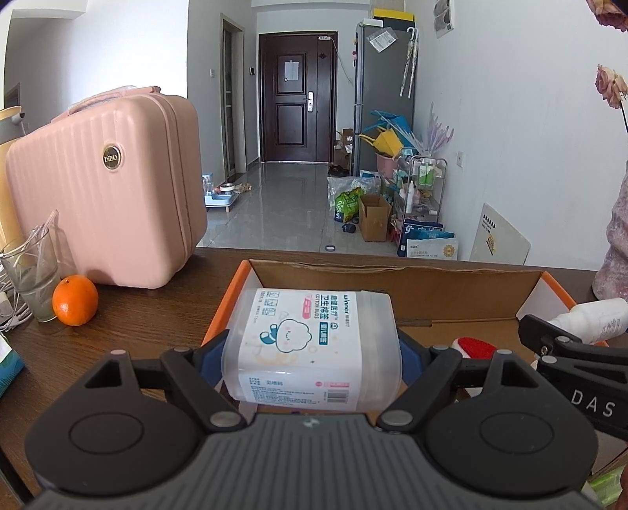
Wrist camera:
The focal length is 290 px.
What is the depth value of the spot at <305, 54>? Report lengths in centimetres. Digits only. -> 354.5
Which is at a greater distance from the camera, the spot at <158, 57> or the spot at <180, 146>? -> spot at <158, 57>
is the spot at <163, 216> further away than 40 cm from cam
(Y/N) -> N
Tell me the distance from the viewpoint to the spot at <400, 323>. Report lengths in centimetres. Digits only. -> 29.1
